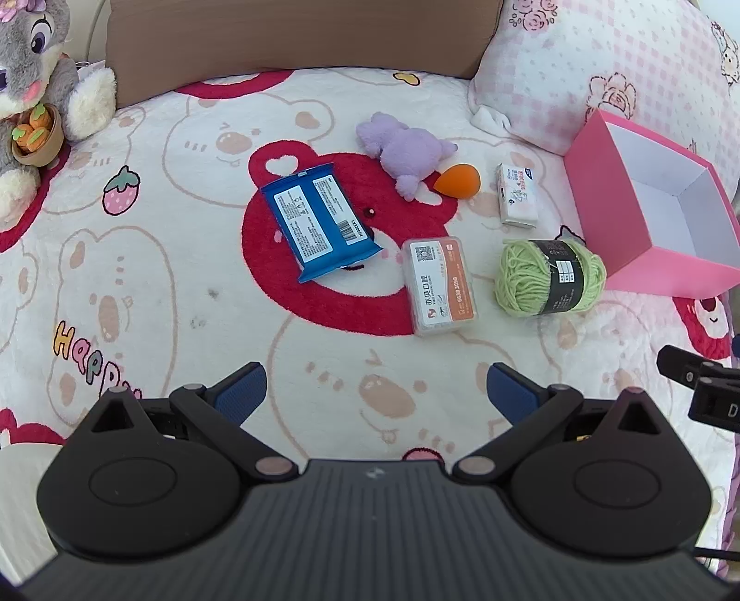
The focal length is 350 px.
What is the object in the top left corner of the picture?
A grey and white plush toy
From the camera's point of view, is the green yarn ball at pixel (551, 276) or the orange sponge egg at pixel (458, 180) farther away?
The orange sponge egg is further away.
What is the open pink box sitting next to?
The open pink box is next to a ball of green yarn.
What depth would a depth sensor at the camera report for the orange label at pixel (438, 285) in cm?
Roughly 31.4 centimeters.
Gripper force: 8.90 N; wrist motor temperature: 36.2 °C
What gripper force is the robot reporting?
8.90 N
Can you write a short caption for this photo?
A robot gripper hovers over a cartoon-print blanket with an assortment of small items laid out on it.
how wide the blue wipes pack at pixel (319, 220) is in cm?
7.5 centimeters wide.
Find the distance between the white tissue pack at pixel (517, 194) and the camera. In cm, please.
37.7 centimeters from the camera.
